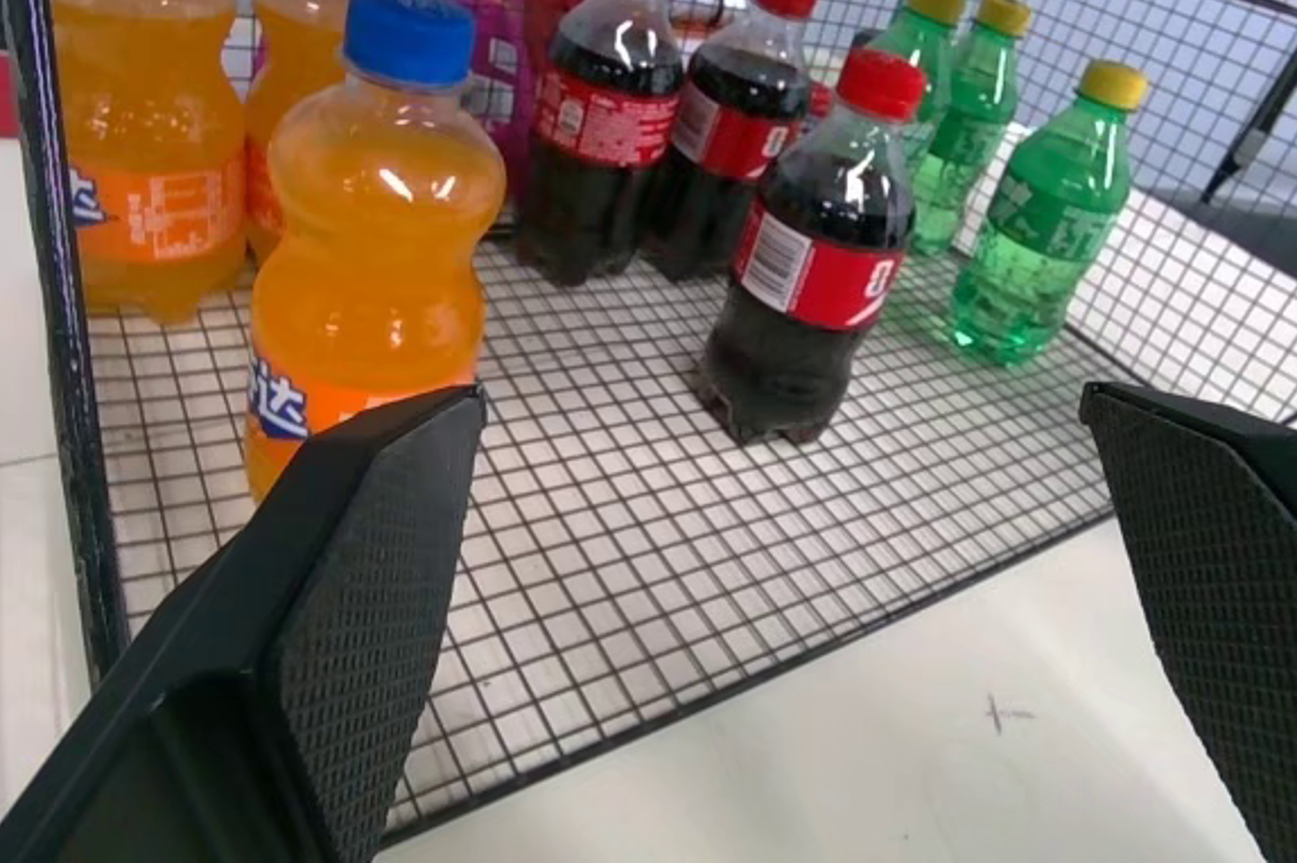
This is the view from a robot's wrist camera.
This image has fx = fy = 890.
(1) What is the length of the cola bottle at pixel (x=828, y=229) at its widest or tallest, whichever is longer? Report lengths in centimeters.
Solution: My estimate is 14.9 cm.
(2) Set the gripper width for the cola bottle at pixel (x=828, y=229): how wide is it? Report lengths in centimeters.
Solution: Approximately 5.7 cm.
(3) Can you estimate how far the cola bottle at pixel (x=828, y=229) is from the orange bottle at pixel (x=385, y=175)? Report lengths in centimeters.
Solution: Approximately 15.4 cm.
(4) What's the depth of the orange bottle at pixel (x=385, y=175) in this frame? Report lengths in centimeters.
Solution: It's 20.5 cm away.
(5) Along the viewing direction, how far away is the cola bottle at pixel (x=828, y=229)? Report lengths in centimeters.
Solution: Approximately 30.7 cm.
